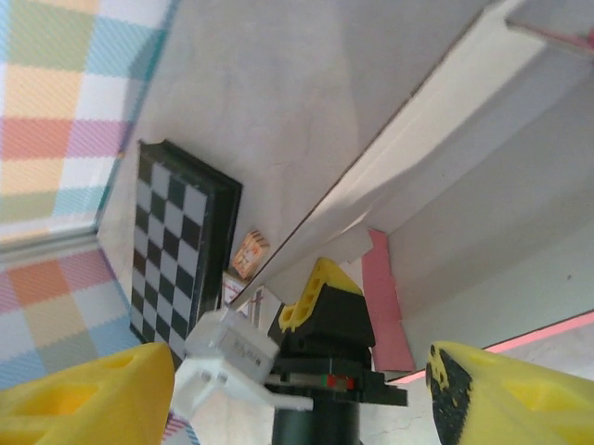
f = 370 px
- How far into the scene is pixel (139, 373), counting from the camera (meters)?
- 0.077 meters
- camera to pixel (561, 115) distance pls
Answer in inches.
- 9.2 inches
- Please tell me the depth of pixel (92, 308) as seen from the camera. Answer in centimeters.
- 75.9 centimeters
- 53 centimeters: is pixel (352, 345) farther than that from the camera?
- No
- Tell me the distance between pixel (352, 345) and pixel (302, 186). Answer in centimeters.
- 19.4 centimeters
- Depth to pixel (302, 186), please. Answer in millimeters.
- 392 millimeters
